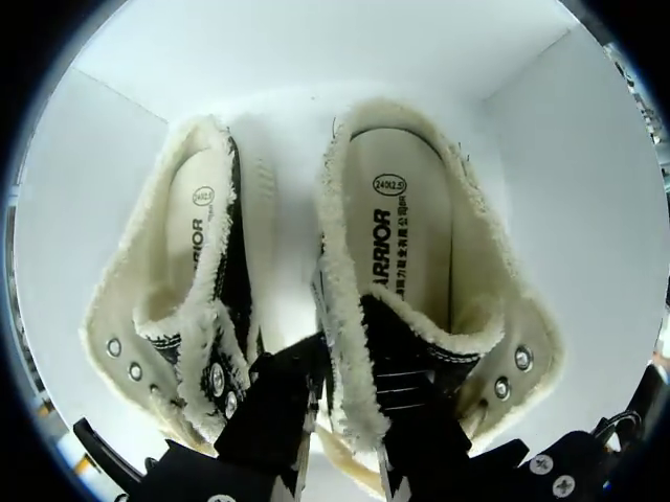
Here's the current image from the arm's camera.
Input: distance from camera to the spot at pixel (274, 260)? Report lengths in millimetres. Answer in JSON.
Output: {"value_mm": 139}
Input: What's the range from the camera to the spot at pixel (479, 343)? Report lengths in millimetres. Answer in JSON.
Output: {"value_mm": 65}
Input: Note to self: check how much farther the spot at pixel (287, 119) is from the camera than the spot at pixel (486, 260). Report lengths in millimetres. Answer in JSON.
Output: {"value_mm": 50}
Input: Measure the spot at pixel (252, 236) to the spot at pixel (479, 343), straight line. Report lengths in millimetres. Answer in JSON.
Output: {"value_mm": 137}
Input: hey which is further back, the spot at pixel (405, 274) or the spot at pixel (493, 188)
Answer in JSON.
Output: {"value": "spot at pixel (493, 188)"}
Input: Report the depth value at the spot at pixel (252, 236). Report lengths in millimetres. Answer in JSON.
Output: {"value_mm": 136}
